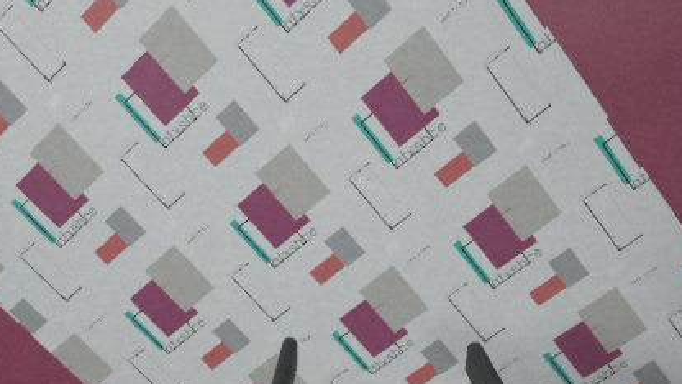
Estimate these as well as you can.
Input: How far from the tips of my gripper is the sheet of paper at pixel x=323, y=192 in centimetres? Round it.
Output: 6
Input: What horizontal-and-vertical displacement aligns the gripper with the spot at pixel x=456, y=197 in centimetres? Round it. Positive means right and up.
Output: 3, 3
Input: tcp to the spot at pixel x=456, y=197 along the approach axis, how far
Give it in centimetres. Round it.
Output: 5
